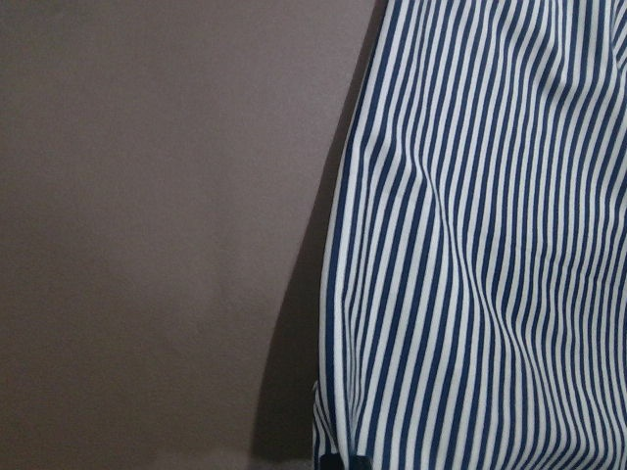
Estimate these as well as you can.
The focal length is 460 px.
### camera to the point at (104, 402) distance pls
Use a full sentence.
The distance from the camera to the point at (104, 402) is 15.4 centimetres.

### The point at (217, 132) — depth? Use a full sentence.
The camera is separated from the point at (217, 132) by 17.8 centimetres.

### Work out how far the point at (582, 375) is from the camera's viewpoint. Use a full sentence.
The range from the camera to the point at (582, 375) is 22.3 centimetres.

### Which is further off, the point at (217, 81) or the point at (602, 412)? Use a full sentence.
In terms of distance to the camera, between the point at (217, 81) and the point at (602, 412) the larger belongs to the point at (602, 412).

